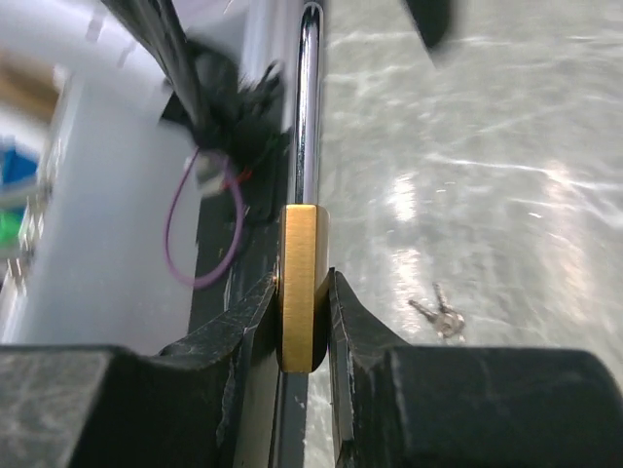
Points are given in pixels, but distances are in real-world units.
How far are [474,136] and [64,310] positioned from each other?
601mm

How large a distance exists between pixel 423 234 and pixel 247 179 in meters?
0.224

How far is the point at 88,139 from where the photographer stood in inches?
26.98

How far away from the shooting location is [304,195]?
107mm

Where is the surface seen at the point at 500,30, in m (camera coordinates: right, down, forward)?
(0.181, -0.200, 0.376)

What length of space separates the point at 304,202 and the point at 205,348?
48 mm

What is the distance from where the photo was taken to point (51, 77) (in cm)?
197.2

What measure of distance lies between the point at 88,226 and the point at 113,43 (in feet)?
1.240

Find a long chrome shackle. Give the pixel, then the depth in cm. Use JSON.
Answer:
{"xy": [309, 108], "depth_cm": 10.9}

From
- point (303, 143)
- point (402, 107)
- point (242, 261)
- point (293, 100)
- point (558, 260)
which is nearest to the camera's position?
point (303, 143)

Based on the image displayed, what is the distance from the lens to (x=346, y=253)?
0.383 m

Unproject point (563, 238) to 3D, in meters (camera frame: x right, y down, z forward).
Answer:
(0.192, 0.005, 0.298)

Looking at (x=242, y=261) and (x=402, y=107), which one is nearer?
(x=402, y=107)

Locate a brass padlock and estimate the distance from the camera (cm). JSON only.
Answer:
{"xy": [300, 283], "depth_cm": 10.2}

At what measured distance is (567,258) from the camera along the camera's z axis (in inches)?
11.53

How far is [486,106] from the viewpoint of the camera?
360mm

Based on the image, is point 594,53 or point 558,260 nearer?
point 558,260

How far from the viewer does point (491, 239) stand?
32.3cm

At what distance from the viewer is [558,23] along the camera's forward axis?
0.352m
